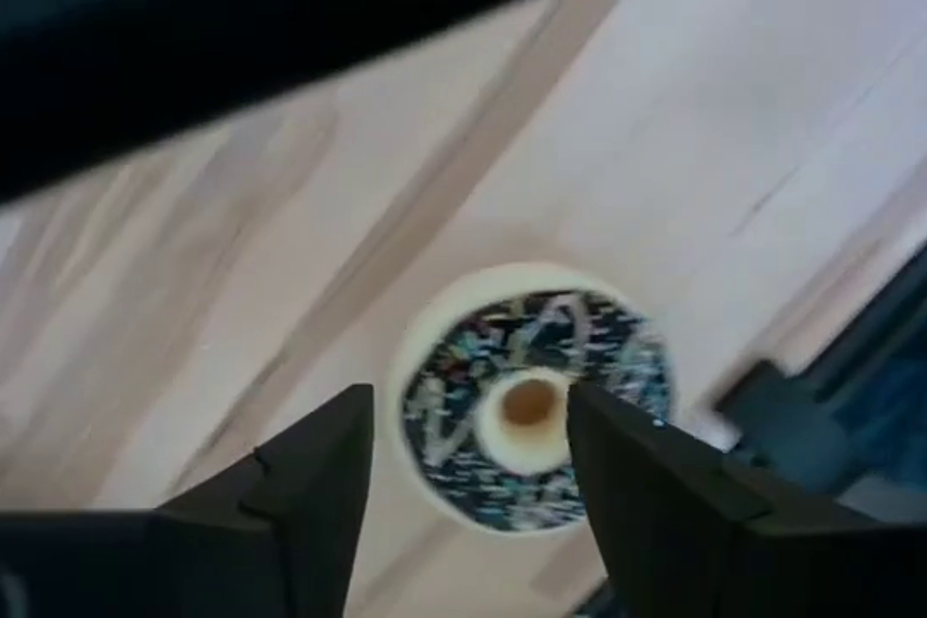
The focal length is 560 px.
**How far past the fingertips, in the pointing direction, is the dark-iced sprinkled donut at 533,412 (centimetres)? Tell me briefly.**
Approximately 3.9 cm.

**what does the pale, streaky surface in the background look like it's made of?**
wood, or something wood-look

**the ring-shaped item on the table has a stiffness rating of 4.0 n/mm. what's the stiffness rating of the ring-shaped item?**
4.0 n/mm

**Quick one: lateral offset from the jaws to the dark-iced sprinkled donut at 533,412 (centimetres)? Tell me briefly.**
Just about 2.0 cm to the right.

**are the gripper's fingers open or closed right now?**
open

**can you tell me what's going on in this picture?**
a gripper with two dark fingers is over a ring-shaped item with a dark speckled top, lying on a pale streaky surface with some dark objects around the edges.

